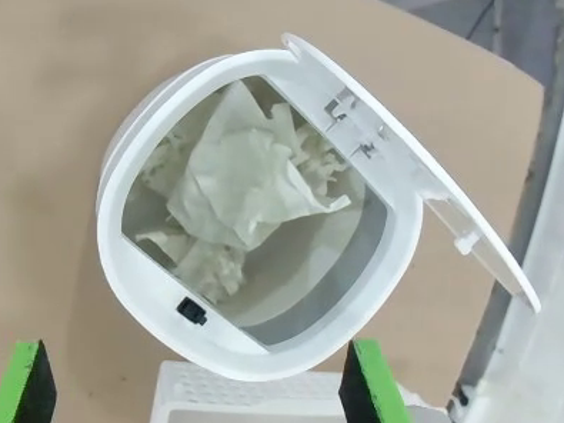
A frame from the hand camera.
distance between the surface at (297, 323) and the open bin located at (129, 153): 118 millimetres
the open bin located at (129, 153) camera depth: 184 millimetres
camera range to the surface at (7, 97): 279 millimetres
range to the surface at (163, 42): 305 millimetres
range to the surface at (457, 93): 383 millimetres
